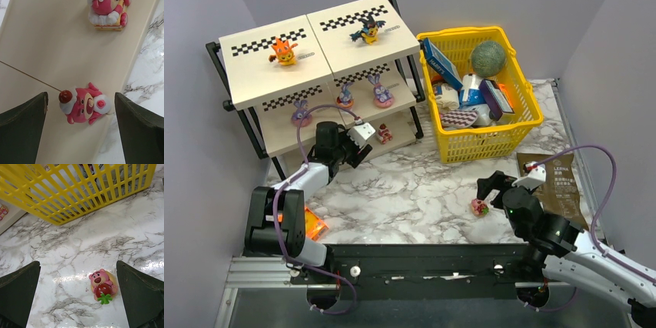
How far the fingers are from the small red-pink toy at (84, 106), in cm?
1.1 cm
